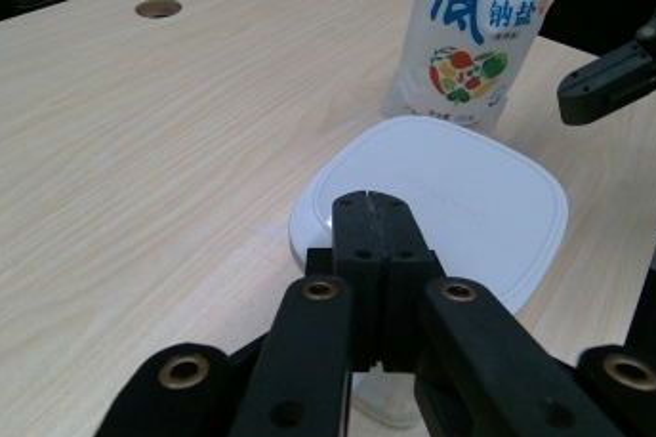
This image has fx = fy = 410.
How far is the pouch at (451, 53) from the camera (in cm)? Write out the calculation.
Real span ≈ 7.8 cm
Opposite edges: (405, 40), (515, 72)
Span in the image = √((515 − 405)² + (72 − 40)²) = 115 px
Distance from the camera = focal length × real span / span in the image = 410 × 7.8 / 115 = 27.8 cm
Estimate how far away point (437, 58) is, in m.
0.275
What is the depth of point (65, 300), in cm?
22.3
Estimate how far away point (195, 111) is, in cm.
33.7
